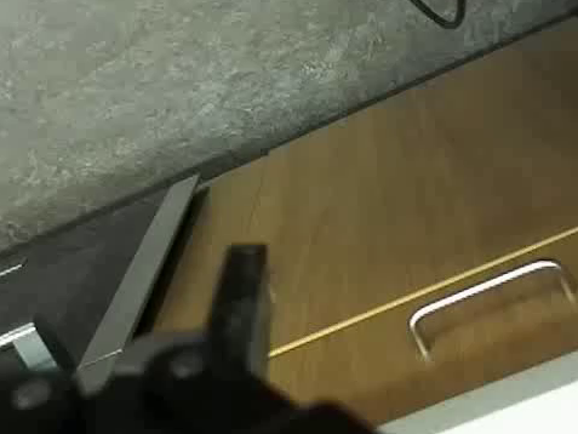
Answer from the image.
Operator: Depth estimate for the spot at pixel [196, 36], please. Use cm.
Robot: ~123.3cm
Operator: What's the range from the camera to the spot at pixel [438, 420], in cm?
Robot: ~50.0cm
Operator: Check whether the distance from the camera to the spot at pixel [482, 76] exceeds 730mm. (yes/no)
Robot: yes
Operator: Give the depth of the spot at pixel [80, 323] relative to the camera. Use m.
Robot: ~0.857m
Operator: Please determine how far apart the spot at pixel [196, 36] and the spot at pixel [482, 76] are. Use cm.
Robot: ~41.3cm
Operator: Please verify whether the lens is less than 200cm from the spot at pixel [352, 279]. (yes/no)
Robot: yes
